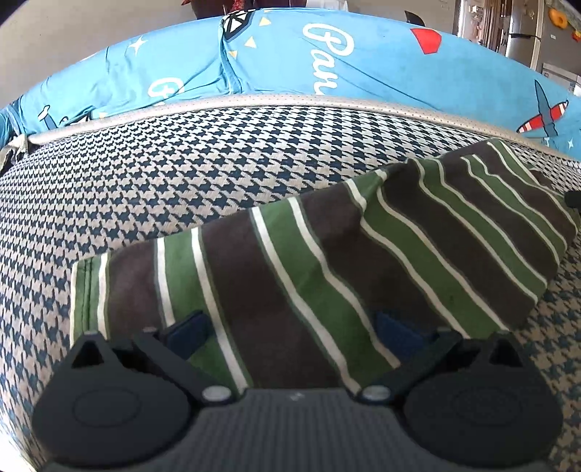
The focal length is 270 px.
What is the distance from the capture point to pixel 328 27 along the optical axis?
1.061 ft

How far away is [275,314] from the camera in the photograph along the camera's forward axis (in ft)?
0.489

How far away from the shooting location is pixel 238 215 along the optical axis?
19.5 cm

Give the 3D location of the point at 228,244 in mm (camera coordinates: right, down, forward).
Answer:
(-46, -4, 180)

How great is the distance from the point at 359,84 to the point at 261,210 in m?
0.323

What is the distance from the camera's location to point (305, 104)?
1.222 feet

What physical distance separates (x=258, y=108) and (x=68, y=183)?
1.007 ft

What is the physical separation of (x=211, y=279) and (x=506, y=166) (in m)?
0.333

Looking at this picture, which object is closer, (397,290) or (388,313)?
(388,313)

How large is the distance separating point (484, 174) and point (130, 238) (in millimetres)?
353

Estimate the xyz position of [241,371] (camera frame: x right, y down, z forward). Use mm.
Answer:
(-28, 62, 127)

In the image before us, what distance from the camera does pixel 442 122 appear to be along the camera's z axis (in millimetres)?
358

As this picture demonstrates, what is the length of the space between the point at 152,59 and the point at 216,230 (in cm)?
43.3

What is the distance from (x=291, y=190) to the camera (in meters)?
0.239

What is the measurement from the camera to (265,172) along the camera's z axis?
0.255 m

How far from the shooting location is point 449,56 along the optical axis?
31.8 cm

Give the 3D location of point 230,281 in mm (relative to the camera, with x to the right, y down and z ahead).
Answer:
(-41, 19, 164)

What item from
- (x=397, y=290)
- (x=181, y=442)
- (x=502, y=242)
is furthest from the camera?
(x=502, y=242)

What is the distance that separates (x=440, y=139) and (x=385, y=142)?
97 mm

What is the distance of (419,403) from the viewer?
5.2 centimetres

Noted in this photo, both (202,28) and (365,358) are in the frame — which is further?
(202,28)

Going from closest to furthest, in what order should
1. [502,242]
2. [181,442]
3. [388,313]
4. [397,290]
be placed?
[181,442]
[388,313]
[397,290]
[502,242]

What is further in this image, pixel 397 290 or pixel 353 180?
pixel 353 180
